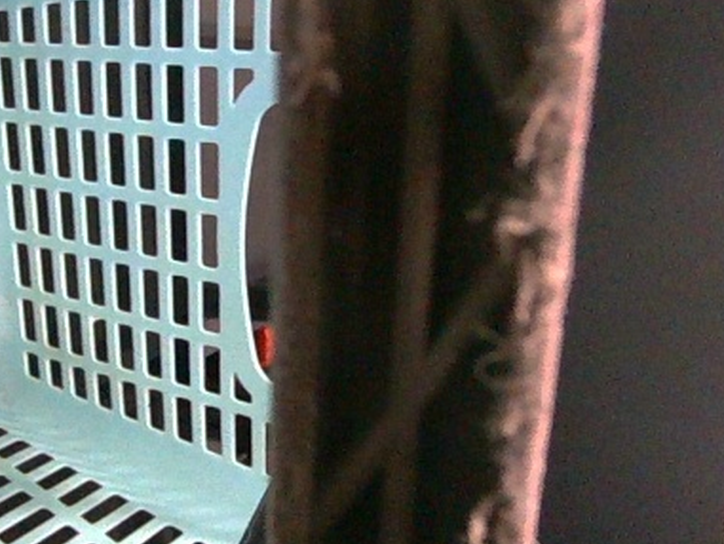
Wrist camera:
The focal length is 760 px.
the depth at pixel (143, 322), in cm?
31.2 cm
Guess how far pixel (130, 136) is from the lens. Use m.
0.288 m
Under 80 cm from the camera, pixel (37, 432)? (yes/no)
yes
